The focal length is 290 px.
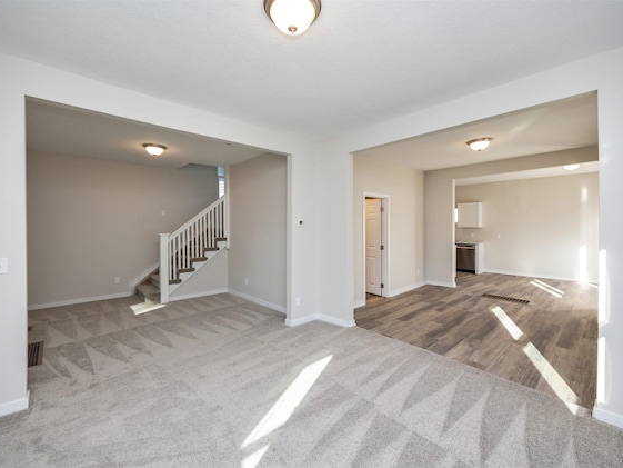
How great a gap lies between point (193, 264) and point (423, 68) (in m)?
5.16

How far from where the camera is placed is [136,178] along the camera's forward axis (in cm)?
605

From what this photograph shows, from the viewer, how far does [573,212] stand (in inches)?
299

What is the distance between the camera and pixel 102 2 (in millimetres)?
1708

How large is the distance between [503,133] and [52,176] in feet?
24.9

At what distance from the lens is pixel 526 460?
1.81 meters

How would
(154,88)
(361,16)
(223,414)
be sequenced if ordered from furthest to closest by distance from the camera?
1. (154,88)
2. (223,414)
3. (361,16)

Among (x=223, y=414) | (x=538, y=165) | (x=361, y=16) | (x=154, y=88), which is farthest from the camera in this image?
(x=538, y=165)

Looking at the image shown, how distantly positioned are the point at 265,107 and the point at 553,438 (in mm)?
3790

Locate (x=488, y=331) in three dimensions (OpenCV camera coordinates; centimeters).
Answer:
(244, 136, 403)

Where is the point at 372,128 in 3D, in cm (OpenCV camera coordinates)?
(81, -141, 384)

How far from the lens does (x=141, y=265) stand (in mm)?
6163

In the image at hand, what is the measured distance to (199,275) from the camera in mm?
5892

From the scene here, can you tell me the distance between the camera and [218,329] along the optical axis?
4028 mm

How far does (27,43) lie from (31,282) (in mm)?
4653

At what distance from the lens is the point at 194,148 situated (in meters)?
4.81

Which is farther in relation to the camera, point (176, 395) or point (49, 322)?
point (49, 322)

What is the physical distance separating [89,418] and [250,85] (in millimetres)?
3095

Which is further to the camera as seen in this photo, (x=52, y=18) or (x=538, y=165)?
(x=538, y=165)

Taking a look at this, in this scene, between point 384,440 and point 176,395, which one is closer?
point 384,440

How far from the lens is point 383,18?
185cm

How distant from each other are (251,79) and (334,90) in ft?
2.69

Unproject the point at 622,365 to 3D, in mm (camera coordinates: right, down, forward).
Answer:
(2273, 959, 2153)
